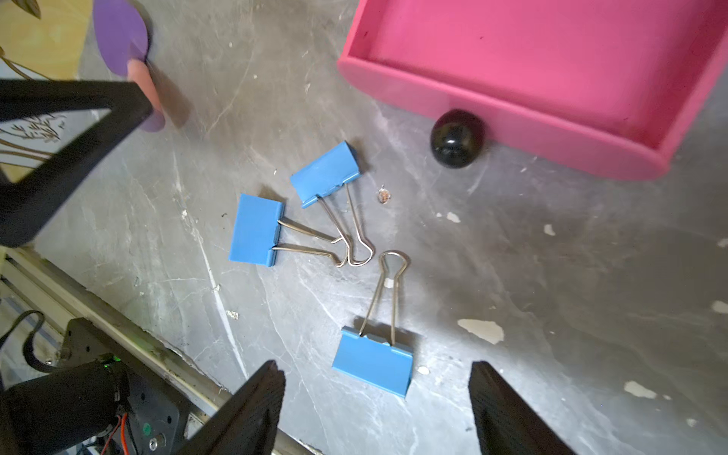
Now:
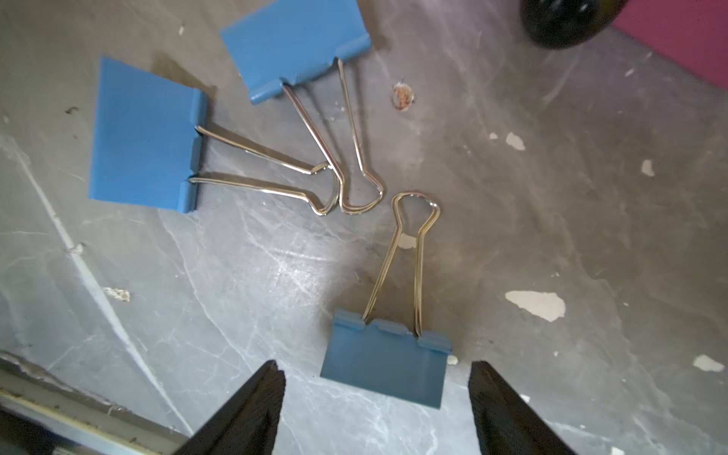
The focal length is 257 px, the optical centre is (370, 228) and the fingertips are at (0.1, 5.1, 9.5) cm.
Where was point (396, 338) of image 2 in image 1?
[378, 346]
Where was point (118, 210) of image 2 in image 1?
[237, 266]
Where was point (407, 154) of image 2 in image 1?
[387, 229]
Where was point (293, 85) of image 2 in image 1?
[323, 197]
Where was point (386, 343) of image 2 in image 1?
[373, 350]
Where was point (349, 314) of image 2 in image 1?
[351, 328]
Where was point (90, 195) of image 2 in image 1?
[229, 258]
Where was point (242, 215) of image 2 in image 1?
[298, 267]
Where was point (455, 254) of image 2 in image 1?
[421, 292]
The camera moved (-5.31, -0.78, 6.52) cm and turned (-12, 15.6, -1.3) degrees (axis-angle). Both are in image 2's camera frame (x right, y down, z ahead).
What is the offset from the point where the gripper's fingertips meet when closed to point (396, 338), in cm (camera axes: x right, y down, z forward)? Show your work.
Same point in image 1: (378, 346)
Lens distortion: small
With the camera's turn undone = (378, 346) rotated by (12, -15.6, 1.3) degrees = (306, 287)
Disparity in x = 306 - 396 = -90 px
Pixels from centre = 306 - 370 = -64 px
Depth = (focal length * move right - pixels from centre * move ahead) / disparity = (257 * (-5.31) - (-64) * 6.52) / (-90) = (-1364.67 - (-417.28)) / (-90) = -947.39 / (-90) = 10.5 cm
Right of the camera ≈ 1.1 cm
Down from the camera ≈ 4.2 cm
Offset = (right, down, depth) - fingertips = (1.1, 4.2, 10.5) - (0.1, 5.1, 9.5) = (1.0, -0.9, 1.0) cm
Between the fingers? maybe
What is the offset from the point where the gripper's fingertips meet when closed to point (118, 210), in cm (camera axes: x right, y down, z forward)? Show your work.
Same point in image 1: (237, 266)
Lens distortion: small, but non-square pixels can throw off triangulation
Depth by eye ≈ 12.6 cm
Right of the camera ≈ -12.5 cm
Down from the camera ≈ -0.8 cm
Offset = (right, down, depth) - fingertips = (-12.5, -0.8, 12.6) - (0.1, 5.1, 9.5) = (-12.6, -5.9, 3.1) cm
Between the fingers? no
